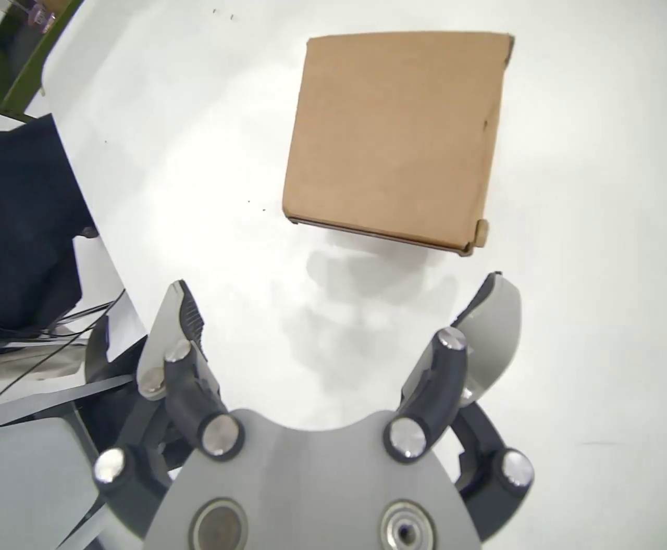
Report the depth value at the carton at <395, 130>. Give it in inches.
3.7 in

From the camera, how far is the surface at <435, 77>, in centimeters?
8.9 cm

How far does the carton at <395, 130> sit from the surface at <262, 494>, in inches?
4.6 in

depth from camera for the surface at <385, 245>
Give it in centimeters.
17.9 cm

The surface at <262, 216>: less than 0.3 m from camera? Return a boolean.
True

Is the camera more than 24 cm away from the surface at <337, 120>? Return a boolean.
False

